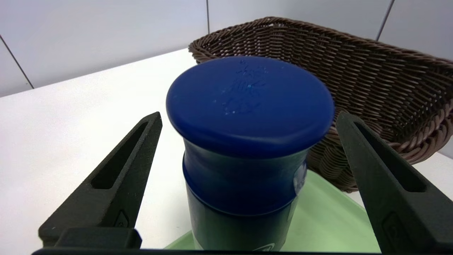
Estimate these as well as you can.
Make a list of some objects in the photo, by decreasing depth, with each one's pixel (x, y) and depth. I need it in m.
brown wicker basket: [405, 96], 0.286 m
green cutting board: [325, 219], 0.225 m
blue canister: [247, 125], 0.054 m

